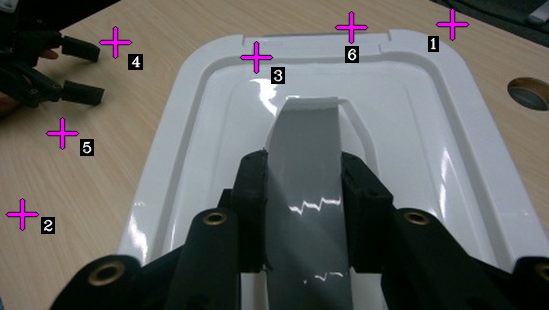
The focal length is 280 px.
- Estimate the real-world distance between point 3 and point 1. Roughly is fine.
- 34 cm
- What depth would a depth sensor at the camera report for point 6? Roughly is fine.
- 39 cm
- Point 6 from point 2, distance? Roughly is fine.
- 44 cm
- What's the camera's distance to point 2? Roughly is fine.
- 28 cm
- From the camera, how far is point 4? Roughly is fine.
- 42 cm
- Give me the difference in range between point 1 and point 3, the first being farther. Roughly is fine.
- 20 cm
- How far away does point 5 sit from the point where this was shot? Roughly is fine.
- 33 cm
